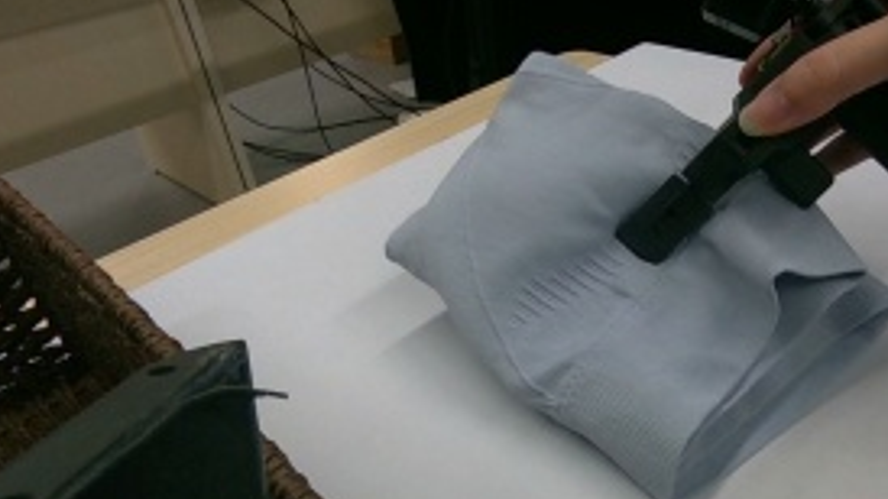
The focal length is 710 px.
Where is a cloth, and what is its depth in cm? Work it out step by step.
Pixel: (588, 312)
Edges: (468, 150), (805, 408)
Span in the image = sqrt((805 - 468)**2 + (408 - 150)**2) = 424 px
Physical span ~ 19.7 cm
Depth = focal length * physical span / span in the image = 710 * 19.7 / 424 = 33.0 cm
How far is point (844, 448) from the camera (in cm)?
29.9
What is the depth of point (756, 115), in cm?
26.9
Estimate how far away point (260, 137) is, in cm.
212.7
